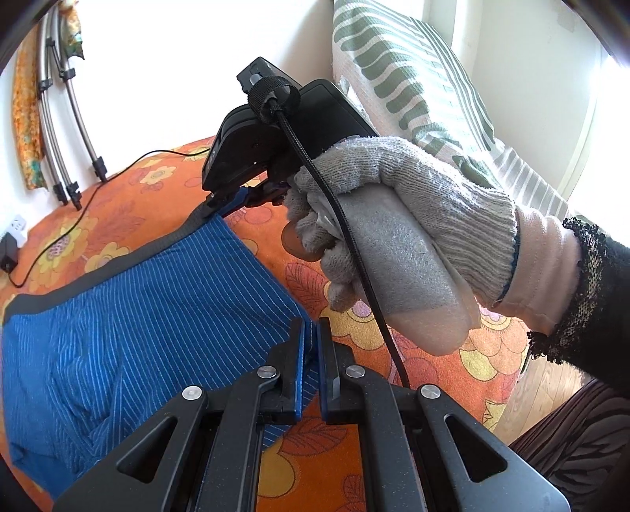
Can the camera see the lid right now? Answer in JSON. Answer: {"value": false}
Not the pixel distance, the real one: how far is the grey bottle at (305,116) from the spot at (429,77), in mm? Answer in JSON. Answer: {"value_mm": null}
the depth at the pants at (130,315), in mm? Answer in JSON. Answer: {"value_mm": 159}
